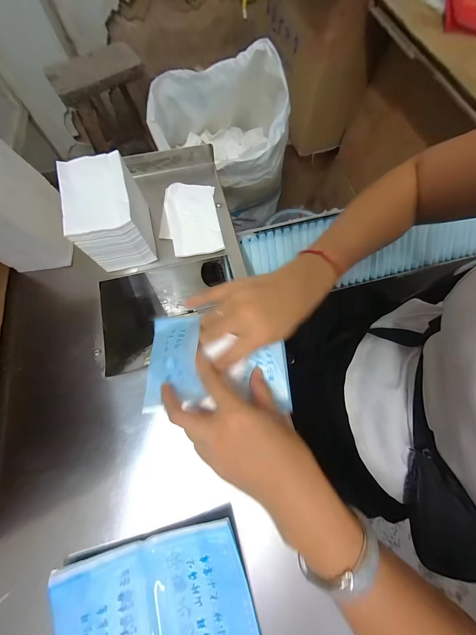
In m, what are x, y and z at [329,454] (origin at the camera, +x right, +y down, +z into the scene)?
(0.163, 0.243, 0.401)

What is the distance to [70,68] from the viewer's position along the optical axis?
79.5 cm

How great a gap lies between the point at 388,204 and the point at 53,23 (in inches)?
59.41

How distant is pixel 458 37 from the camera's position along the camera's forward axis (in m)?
0.427

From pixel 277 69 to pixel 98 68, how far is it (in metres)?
0.704

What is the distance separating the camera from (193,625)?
19.1cm

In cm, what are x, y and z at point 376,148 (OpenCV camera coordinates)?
(50.0, -60.9, 81.7)

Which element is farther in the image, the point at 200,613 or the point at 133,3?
the point at 133,3

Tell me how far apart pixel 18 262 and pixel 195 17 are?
1.400 metres

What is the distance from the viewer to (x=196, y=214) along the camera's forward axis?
0.326 metres

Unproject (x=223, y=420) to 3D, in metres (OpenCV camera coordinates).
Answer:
(-0.012, 0.082, 0.180)

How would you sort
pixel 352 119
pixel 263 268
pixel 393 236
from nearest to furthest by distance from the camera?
1. pixel 393 236
2. pixel 263 268
3. pixel 352 119

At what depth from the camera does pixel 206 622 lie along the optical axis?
191mm

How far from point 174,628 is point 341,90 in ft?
3.726

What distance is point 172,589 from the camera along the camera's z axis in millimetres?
199

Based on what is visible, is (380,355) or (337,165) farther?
(337,165)

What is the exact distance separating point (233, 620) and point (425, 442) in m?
0.252

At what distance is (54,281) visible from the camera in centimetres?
32.6

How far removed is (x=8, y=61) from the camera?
0.856 metres

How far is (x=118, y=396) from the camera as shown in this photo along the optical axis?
0.841ft

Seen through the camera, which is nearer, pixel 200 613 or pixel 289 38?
pixel 200 613

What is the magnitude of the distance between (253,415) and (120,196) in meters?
0.256

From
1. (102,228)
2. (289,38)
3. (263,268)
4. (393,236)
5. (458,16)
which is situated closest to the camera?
(102,228)
